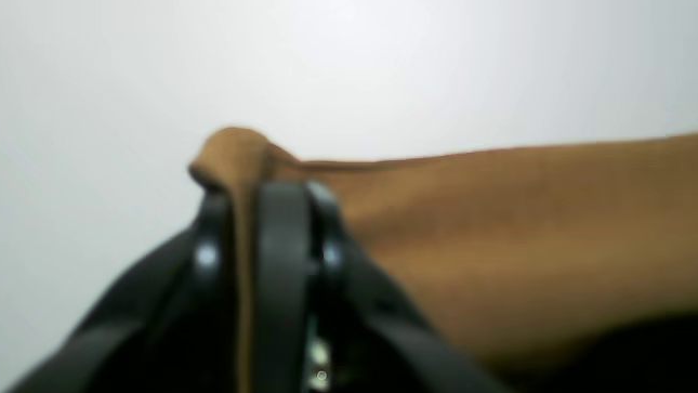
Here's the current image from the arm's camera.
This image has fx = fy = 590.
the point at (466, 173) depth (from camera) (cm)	15
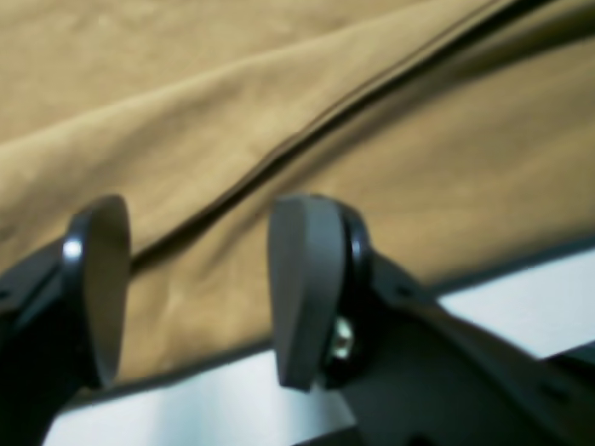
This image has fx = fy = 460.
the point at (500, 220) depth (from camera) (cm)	19
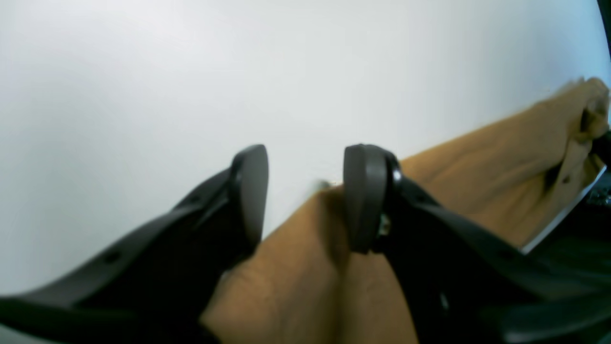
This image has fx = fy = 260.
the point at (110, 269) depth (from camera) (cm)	5
